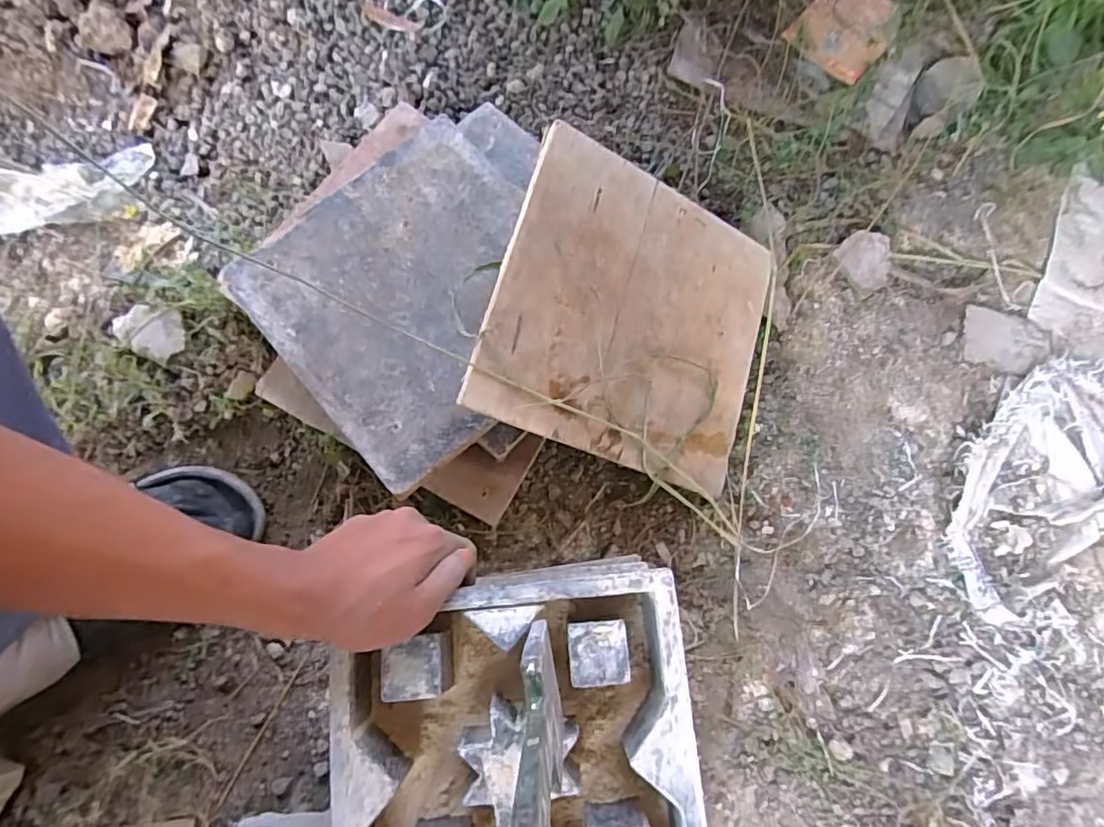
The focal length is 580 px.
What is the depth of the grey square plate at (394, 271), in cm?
49.2
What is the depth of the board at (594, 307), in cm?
48.7
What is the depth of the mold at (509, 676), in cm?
38.7
